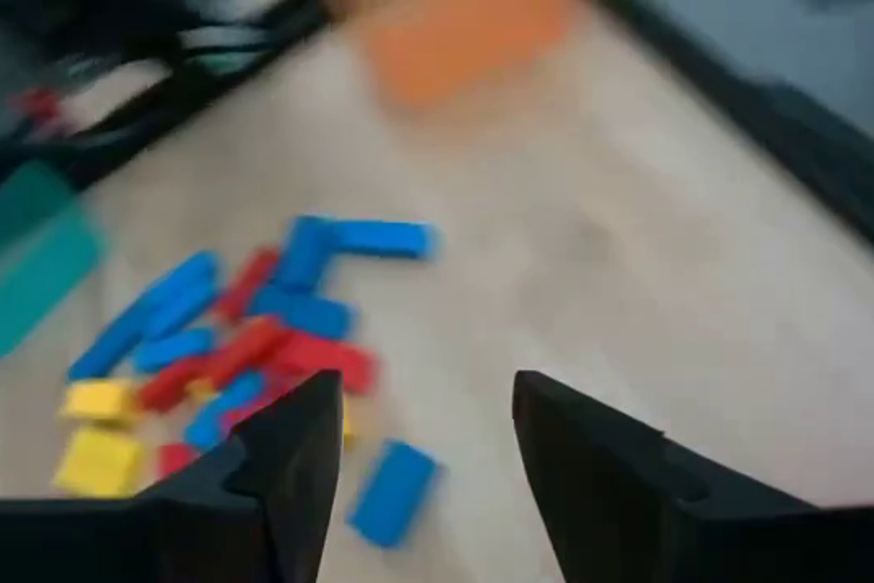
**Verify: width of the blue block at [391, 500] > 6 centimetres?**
No

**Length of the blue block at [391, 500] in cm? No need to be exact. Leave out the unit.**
6

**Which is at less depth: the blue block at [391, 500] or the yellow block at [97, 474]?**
blue block

